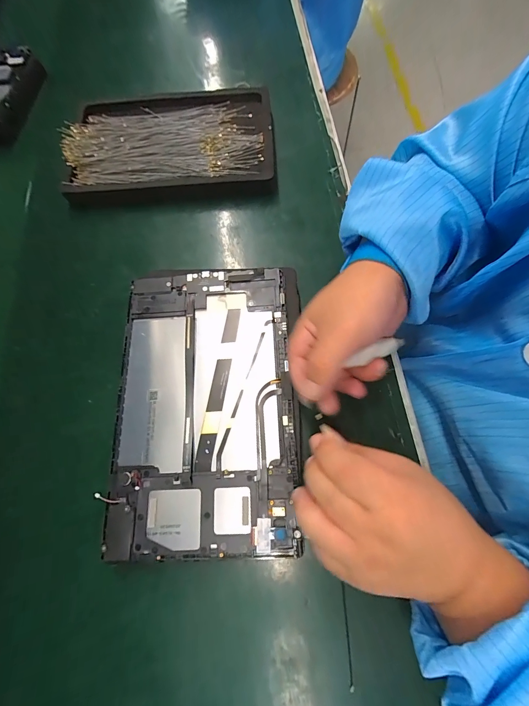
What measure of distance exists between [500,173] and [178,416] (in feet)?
0.976

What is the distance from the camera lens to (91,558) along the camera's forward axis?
0.821ft

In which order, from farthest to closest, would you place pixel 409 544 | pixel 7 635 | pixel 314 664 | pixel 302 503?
1. pixel 7 635
2. pixel 314 664
3. pixel 302 503
4. pixel 409 544

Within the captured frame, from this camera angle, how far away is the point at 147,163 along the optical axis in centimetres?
36.6

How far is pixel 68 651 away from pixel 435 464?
339 mm

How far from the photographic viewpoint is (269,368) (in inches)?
10.55

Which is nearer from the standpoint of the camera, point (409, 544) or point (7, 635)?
point (409, 544)

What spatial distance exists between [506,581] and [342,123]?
1.180 meters

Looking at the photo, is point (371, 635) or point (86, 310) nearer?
point (371, 635)

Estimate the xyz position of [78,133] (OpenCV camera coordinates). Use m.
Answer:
(-0.231, -0.273, 0.384)

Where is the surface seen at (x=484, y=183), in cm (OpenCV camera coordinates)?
(15.8, -12.1, 22.1)

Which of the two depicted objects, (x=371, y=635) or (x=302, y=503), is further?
(x=371, y=635)

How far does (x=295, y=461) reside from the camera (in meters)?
0.242

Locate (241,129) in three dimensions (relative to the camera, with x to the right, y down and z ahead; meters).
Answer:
(-0.028, -0.278, 0.384)

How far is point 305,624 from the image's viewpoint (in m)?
0.228

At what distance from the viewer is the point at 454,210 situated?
7.98 inches

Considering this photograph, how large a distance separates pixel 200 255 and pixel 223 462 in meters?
0.223

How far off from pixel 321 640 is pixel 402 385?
20.7 centimetres

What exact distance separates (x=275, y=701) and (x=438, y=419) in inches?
9.79

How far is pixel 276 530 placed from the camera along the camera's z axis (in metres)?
0.227

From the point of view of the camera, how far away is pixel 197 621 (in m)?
0.236

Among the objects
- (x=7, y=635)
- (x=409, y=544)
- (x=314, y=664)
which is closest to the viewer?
(x=409, y=544)

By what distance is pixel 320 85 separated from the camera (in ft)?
1.382
